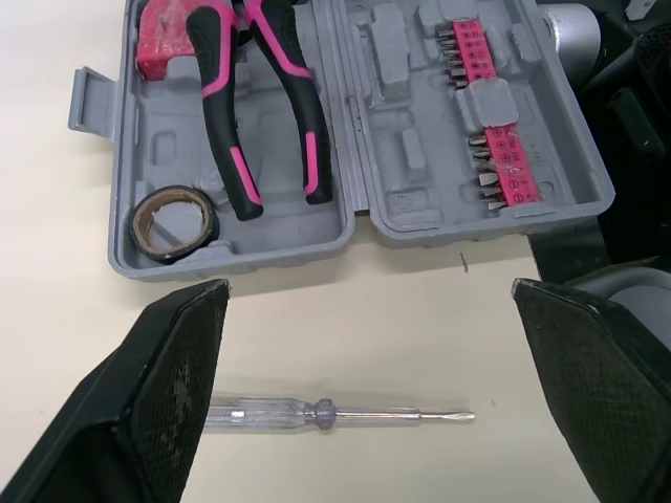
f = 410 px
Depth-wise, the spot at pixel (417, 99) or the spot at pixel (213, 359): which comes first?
The spot at pixel (213, 359), by the look of it.
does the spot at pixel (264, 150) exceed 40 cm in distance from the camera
nope
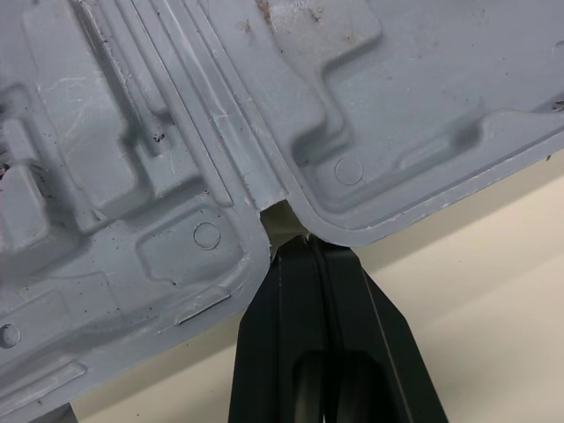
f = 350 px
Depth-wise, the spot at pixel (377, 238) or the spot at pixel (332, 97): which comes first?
The spot at pixel (377, 238), by the look of it.
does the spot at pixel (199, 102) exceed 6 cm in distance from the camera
yep
